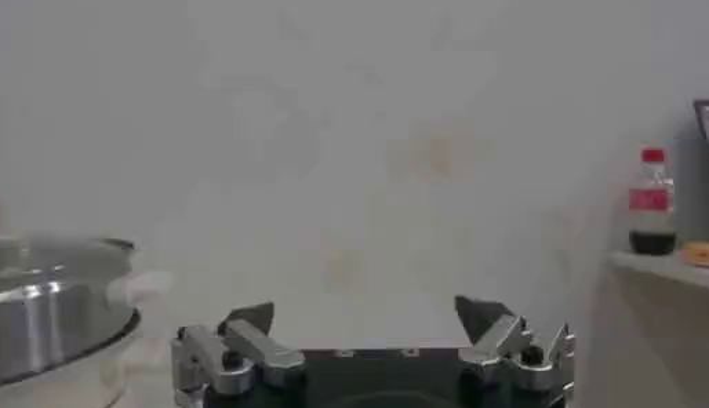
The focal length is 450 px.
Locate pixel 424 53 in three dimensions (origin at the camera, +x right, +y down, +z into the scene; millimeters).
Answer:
(109, -236, 704)

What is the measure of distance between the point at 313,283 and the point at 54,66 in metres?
0.476

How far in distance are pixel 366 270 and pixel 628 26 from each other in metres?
0.606

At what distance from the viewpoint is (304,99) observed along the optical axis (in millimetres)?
675

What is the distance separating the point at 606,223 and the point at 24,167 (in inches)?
35.77

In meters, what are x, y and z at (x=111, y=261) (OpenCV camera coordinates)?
(-0.205, 0.048, 0.373)

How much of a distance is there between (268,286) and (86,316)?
351mm

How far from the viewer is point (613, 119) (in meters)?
0.768

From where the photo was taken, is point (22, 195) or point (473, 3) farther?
point (473, 3)

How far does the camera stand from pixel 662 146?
785mm

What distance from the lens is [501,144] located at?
73.7 cm

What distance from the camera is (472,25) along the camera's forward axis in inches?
28.18

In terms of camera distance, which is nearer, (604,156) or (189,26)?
(189,26)

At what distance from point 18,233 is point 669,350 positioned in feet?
3.497

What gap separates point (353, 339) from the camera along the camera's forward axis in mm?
714

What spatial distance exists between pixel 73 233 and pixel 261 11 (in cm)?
41.9

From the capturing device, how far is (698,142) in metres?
0.796

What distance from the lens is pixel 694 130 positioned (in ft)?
2.607

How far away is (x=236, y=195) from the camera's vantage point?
0.668 meters

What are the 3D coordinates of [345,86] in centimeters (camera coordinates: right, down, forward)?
(-1.4, -17.9, 68.6)
